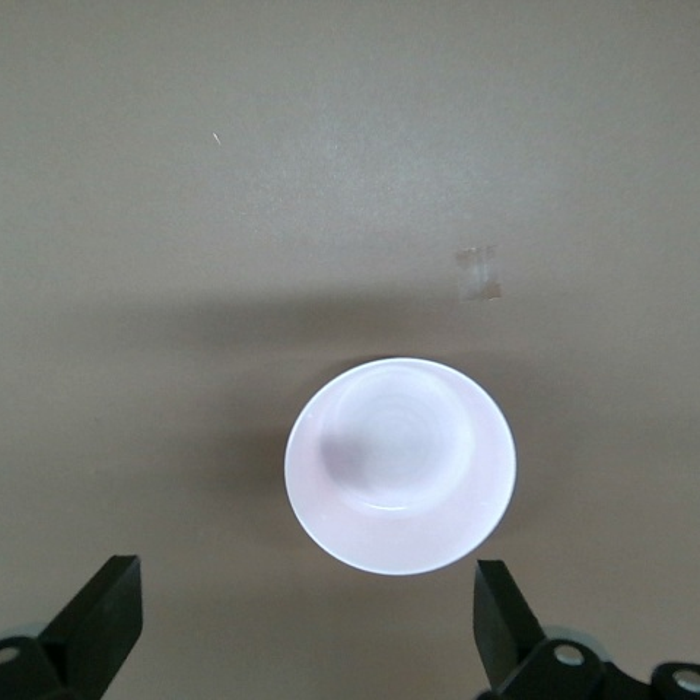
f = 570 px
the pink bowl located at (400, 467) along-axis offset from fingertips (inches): 6.7
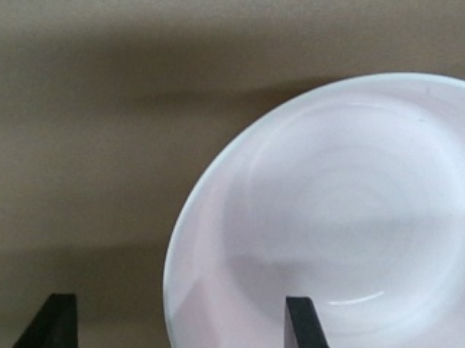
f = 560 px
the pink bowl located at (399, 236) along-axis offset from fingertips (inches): 1.1
